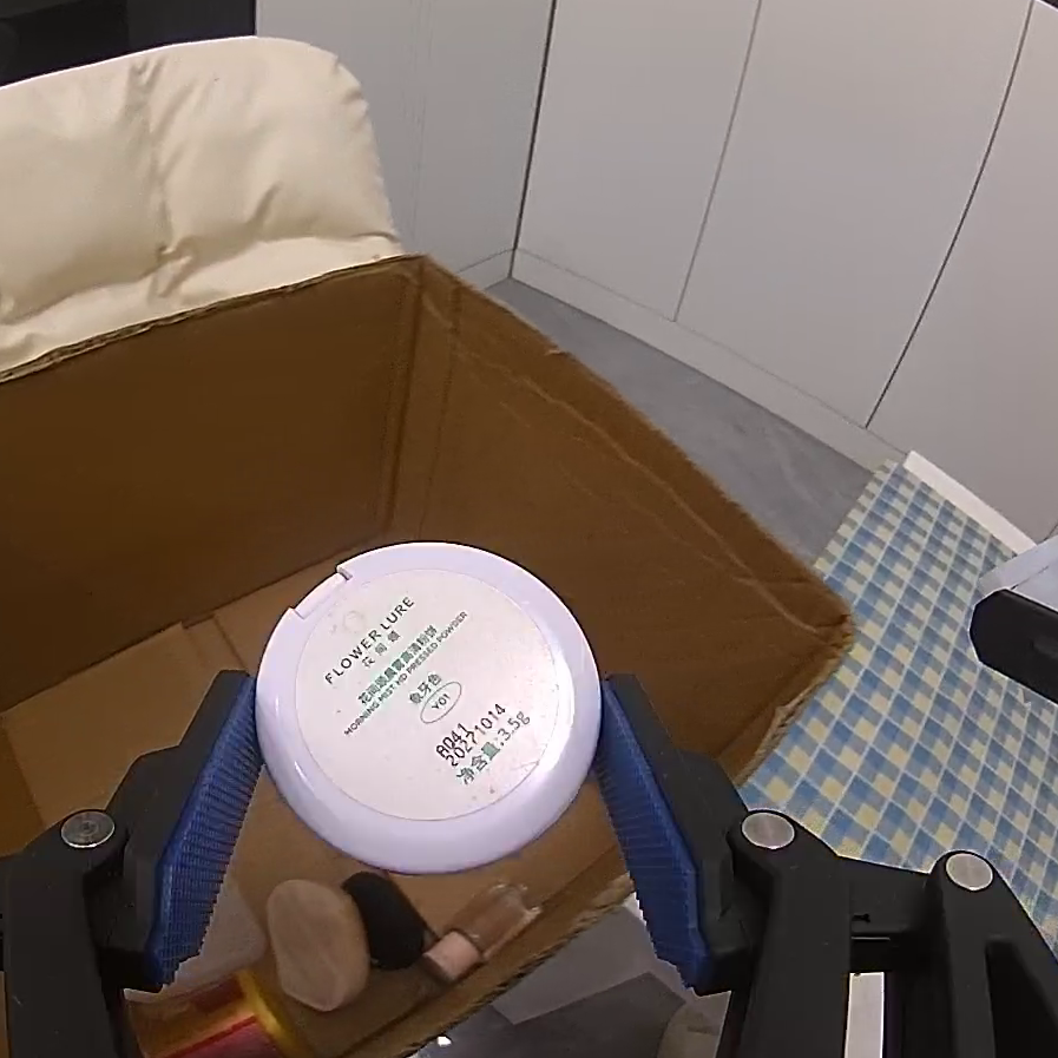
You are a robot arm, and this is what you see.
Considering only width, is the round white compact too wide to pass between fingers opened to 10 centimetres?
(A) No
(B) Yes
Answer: A
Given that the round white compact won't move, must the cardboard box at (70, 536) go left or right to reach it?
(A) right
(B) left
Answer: A
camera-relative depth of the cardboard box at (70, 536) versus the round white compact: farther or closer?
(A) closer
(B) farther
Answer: B
